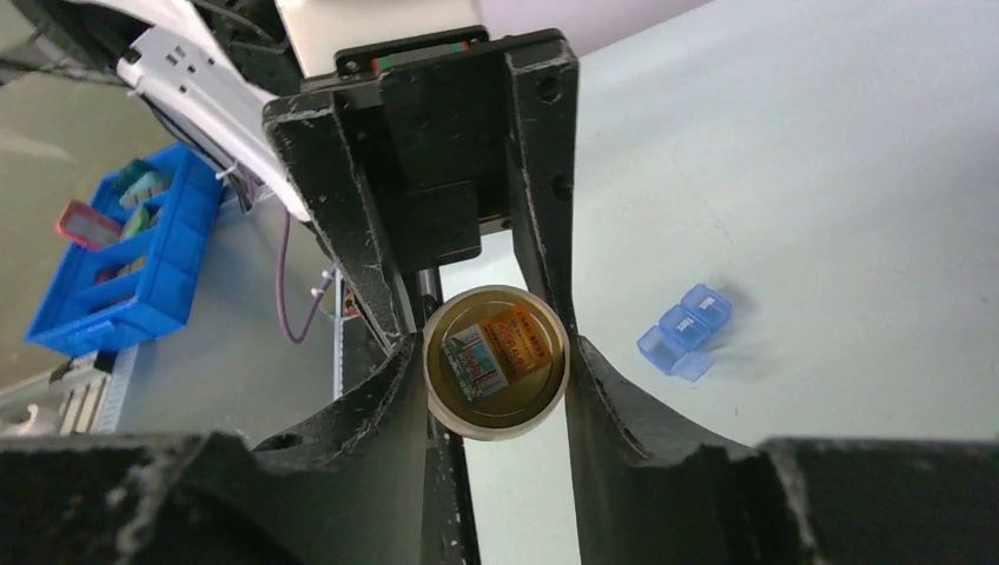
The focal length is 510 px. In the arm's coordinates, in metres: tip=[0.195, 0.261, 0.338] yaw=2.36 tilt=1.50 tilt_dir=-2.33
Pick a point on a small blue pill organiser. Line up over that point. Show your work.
Small blue pill organiser: at (686, 331)
Going straight down, the gripper lands at: (501, 342)
Offset right in the picture ≈ 0.076 m
Offset up in the picture ≈ 0.152 m
Picture right, in the arm's axes = (cos(yaw), sin(yaw)) = (cos(2.36), sin(2.36)) = (-0.710, 0.704)
Picture up, in the arm's axes = (-sin(yaw), cos(yaw)) = (-0.704, -0.710)
Move = offset right × picture right + offset up × picture up = 0.076 × (-0.710, 0.704) + 0.152 × (-0.704, -0.710) = (-0.161, -0.054) m
New position = tip + move = (0.195, 0.261) + (-0.161, -0.054) = (0.034, 0.207) m
Length of the move = √((-0.161)² + (-0.054)²) = 0.170 m
Already lined up (within 0.02 m)? 0.170 ≥ 0.02, so no
